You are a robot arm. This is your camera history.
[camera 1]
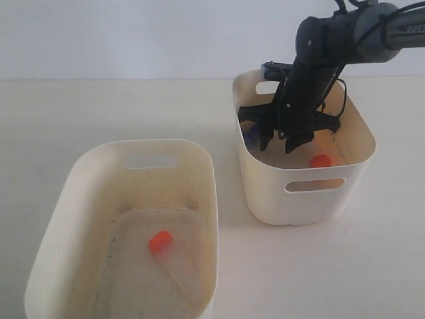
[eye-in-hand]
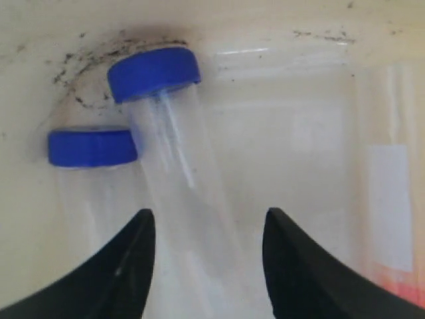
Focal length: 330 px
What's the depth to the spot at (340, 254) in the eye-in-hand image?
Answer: Around 14.7 cm.
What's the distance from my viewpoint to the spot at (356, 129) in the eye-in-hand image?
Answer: Around 14.3 cm.
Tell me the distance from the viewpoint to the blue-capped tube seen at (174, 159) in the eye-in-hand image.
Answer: Around 15.0 cm.
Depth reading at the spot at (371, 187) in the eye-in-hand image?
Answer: Around 14.5 cm.
